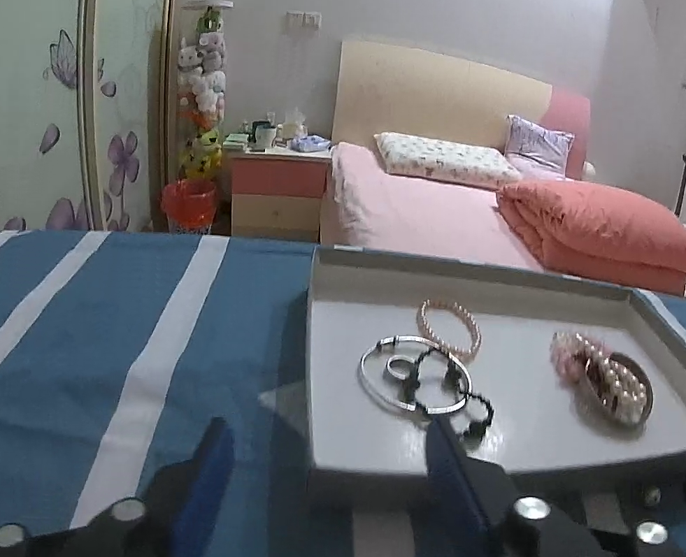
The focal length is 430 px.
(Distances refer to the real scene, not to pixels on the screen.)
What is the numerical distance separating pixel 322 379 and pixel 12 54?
44.96 inches

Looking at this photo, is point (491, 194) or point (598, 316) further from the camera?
point (491, 194)

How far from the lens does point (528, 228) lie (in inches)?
53.94

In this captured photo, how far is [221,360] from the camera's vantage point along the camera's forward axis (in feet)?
0.841

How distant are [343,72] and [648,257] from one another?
62.05 inches

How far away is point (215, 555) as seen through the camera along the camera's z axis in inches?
5.75

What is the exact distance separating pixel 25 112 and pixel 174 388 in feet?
3.661

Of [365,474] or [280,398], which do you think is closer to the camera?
[365,474]

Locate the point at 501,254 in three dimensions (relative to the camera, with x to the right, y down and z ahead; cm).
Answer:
(48.4, -8.2, 126.0)

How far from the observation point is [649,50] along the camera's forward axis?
1.941 metres

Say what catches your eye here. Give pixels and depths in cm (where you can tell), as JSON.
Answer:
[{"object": "pink bead bracelet", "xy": [452, 328]}, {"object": "bed", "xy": [473, 216], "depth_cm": 149.3}, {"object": "shallow grey tray", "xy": [536, 432], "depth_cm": 23.1}, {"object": "silver bangle", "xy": [376, 380]}, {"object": "black bead bracelet", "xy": [455, 401]}]

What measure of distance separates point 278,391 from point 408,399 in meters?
0.076

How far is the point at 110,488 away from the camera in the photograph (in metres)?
0.163

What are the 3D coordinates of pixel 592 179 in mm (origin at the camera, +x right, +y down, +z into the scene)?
(1504, -629, 2244)

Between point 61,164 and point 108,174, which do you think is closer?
point 61,164

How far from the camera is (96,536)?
58 mm

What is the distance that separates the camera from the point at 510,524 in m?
0.065

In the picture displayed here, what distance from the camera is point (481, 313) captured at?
0.342 m
